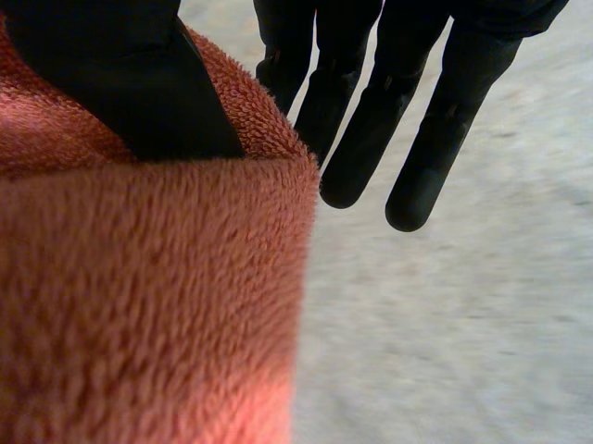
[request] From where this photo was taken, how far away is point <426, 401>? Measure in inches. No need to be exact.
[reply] It's 18in away.
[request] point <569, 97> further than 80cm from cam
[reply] no
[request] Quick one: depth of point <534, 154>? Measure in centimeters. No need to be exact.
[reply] Close to 45cm.
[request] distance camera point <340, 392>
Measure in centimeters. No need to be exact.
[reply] I'd say 49cm.
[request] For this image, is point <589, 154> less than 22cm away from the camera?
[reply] no
